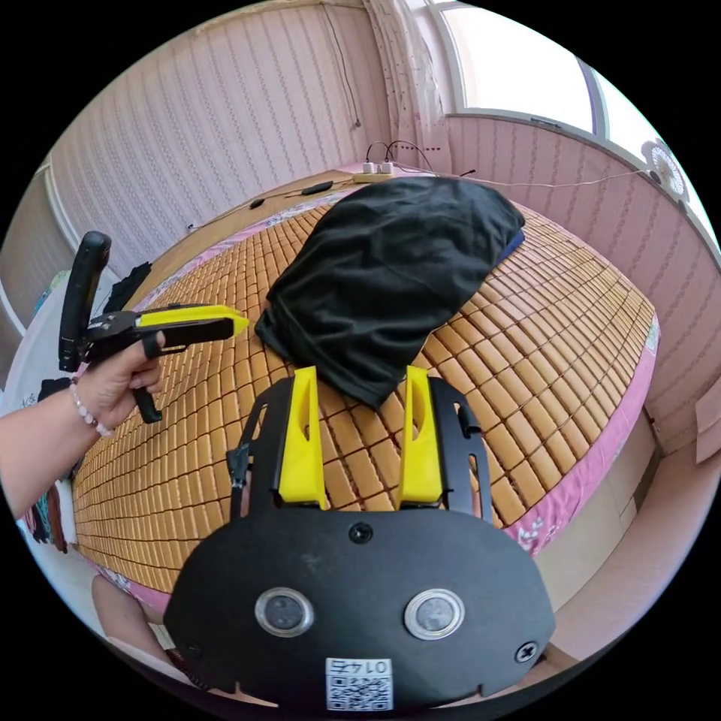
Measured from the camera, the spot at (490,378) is 18 cm away.
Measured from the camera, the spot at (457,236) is 20 cm away.
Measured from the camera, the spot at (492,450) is 15 cm away.
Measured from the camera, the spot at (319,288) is 22 cm away.
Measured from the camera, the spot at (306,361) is 22 cm away.
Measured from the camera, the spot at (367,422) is 18 cm away.
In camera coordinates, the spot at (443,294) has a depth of 20 cm.
